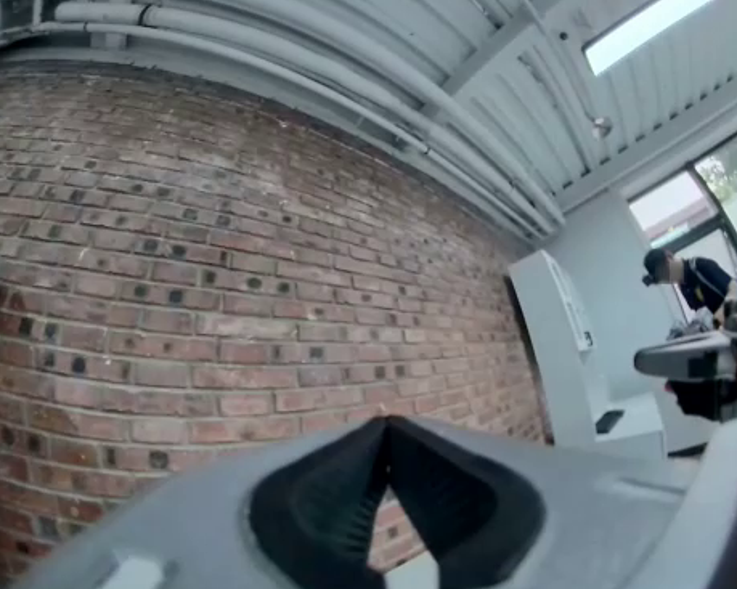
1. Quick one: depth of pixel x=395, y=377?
71.7 cm.
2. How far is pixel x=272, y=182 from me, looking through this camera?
74.5 cm.
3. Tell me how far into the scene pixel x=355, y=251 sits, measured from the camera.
82.8 cm.
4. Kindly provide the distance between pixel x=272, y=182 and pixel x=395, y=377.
75.3 cm.
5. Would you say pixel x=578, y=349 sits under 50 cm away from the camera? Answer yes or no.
No.
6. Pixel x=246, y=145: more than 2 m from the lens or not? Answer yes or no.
No.
